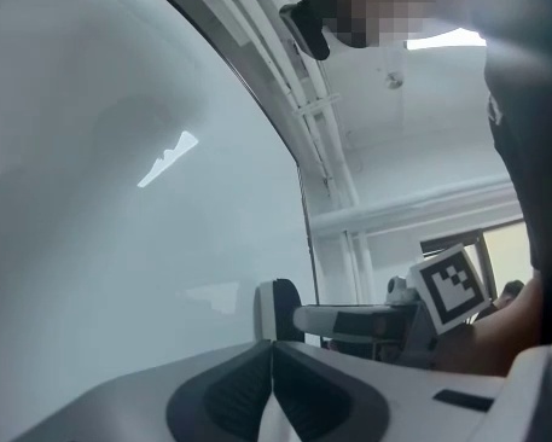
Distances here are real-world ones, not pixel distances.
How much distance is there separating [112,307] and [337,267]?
209.3cm

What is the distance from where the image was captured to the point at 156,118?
0.157 meters

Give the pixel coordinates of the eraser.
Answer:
(279, 309)

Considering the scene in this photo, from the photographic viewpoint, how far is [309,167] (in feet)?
8.175

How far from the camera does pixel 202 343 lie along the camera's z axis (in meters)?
0.133

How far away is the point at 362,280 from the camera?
1767mm

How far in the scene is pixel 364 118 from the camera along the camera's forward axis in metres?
2.192

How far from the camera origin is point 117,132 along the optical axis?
11.7cm

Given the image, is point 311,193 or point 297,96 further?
point 311,193

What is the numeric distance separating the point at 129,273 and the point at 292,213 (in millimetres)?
389

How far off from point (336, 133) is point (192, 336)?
2.024 m

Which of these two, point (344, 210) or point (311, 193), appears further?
point (311, 193)

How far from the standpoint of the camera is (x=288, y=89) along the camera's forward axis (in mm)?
1338

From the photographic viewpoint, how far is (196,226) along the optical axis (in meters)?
0.173

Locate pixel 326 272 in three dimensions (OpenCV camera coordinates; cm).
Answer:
(58.5, 57.7, 198.3)

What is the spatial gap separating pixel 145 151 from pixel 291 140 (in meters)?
2.242

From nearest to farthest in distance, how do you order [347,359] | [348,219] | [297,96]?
[347,359]
[297,96]
[348,219]

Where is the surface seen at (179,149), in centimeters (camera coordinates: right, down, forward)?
(-10.1, -7.9, 17.8)
